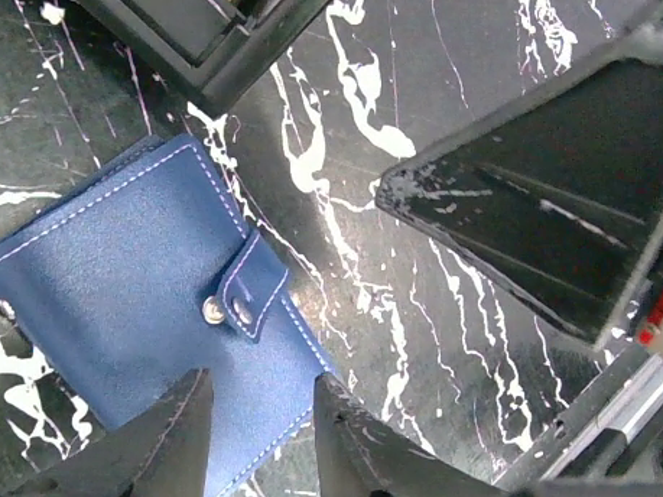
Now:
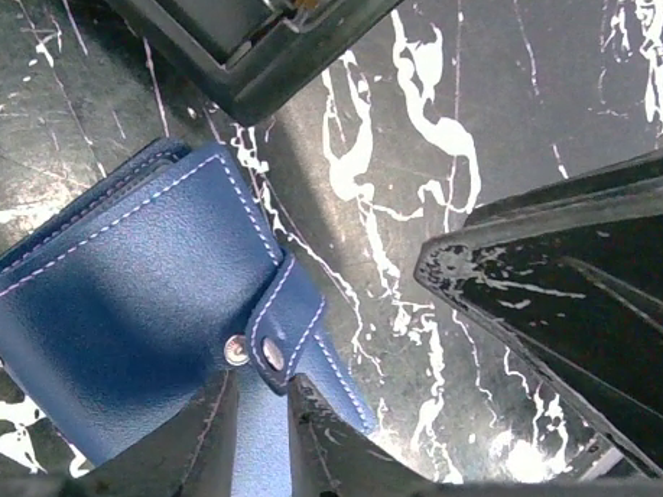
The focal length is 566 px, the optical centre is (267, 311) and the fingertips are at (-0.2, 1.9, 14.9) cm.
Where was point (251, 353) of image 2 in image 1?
[226, 313]
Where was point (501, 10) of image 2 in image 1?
[428, 39]
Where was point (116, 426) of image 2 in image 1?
[111, 375]
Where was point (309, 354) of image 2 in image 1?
[277, 318]
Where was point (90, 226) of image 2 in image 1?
[86, 197]
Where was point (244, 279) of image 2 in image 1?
[217, 248]
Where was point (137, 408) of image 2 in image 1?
[129, 359]
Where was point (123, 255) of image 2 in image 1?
[114, 222]
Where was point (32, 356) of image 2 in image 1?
[39, 308]
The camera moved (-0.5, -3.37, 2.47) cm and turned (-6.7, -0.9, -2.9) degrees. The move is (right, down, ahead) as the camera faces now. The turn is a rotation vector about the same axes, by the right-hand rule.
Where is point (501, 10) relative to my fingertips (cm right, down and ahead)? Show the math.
In image 1: (428, 39)
Lens distortion: small
Corrected for the turn = (428, 39) rotated by (6.7, 0.9, 2.9) degrees = (465, -40)
Parallax in y = -40 - 10 = -50 px
Pixels from centre = -40 - 311 = -351 px
Depth = (focal length * move down - pixels from centre * move ahead) / parallax = (566 * (-3.37) - (-351) * 2.47) / (-50) = (-1907.42 - (-866.97)) / (-50) = -1040.45 / (-50) = 20.8 cm
Right of the camera: about 8.7 cm
Down from the camera: about -11.2 cm
Offset = (right, down, depth) - fingertips = (8.7, -11.2, 20.8) - (-0.2, 1.9, 14.9) = (8.9, -13.1, 5.9) cm
Would the fingertips close on that exact spot? no
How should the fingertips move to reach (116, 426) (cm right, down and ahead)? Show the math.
In image 1: (111, 375)
Lens distortion: small
Corrected for the turn = (111, 375) rotated by (6.7, 0.9, 2.9) degrees = (120, 301)
Parallax in y = 301 - 426 = -125 px
Pixels from centre = 301 - 311 = -10 px
Depth = (focal length * move down - pixels from centre * move ahead) / parallax = (566 * (-3.37) - (-10) * 2.47) / (-125) = (-1907.42 - (-24.7)) / (-125) = -1882.72 / (-125) = 15.1 cm
Right of the camera = (x - centre x) * depth / focal length = (116 - 267) * 15.1 / 566 = -4.0 cm
Down from the camera = (y - centre y) * depth / focal length = (426 - 311) * 15.1 / 566 = 3.1 cm
Offset = (right, down, depth) - fingertips = (-4.0, 3.1, 15.1) - (-0.2, 1.9, 14.9) = (-3.8, 1.2, 0.2) cm
Would the fingertips close on that exact spot? maybe
